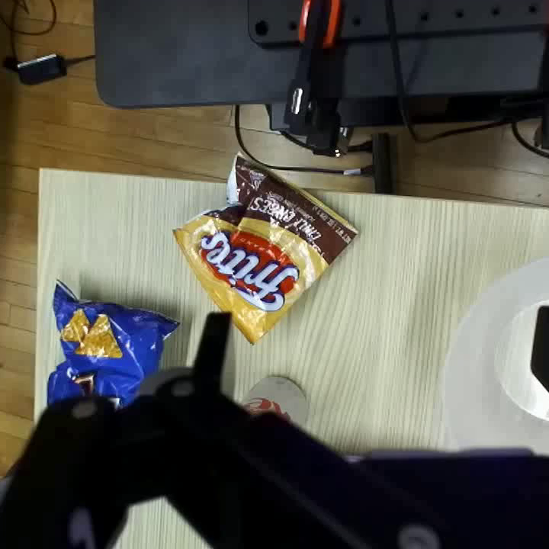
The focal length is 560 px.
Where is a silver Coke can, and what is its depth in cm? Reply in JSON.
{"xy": [279, 397], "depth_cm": 47.0}
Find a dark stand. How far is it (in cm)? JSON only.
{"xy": [183, 52], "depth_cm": 47.8}
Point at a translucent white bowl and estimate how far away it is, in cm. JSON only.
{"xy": [473, 374], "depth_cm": 44.3}
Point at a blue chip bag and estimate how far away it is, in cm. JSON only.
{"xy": [106, 342], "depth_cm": 50.3}
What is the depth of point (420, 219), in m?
0.468
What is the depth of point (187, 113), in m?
1.267
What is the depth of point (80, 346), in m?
0.511
